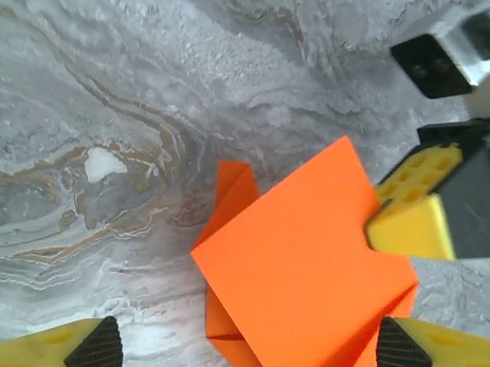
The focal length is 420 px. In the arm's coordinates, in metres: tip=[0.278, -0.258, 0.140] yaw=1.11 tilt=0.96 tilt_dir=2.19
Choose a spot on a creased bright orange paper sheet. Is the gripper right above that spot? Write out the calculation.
Creased bright orange paper sheet: at (300, 292)
Going straight down, the gripper lands at: (98, 340)
Gap right in the picture ~ 0.075 m
Gap up in the picture ~ 0.022 m
Picture right, in the arm's axes = (cos(yaw), sin(yaw)) = (cos(1.11), sin(1.11)) = (0.445, 0.896)
Picture up, in the arm's axes = (-sin(yaw), cos(yaw)) = (-0.896, 0.445)
Move = gap right * picture right + gap up * picture up = 0.075 * (0.445, 0.896) + 0.022 * (-0.896, 0.445) = (0.014, 0.077) m
New position = tip + move = (0.278, -0.258) + (0.014, 0.077) = (0.292, -0.181) m
Length of the move = sqrt(0.014**2 + 0.077**2) = 0.078 m
Lined up (within 0.02 m)? 0.078 >= 0.02, so no
